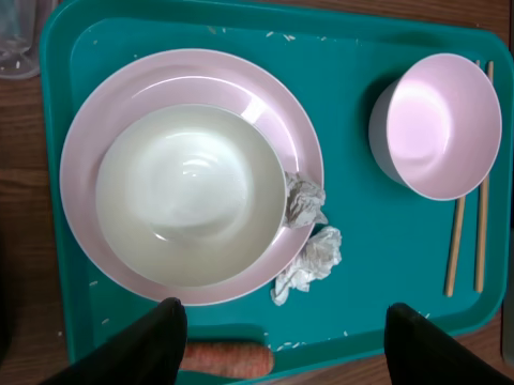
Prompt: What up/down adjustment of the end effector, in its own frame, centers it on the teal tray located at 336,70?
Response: up 3.6 cm

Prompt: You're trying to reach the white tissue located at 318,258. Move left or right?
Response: right

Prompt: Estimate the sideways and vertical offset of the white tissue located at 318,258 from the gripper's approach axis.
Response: right 2.5 cm, down 9.4 cm

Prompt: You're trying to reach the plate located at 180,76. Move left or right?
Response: left

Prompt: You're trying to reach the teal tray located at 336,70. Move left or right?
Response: right

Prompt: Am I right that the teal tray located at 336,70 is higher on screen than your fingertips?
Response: yes

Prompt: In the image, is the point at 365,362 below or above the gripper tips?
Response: below

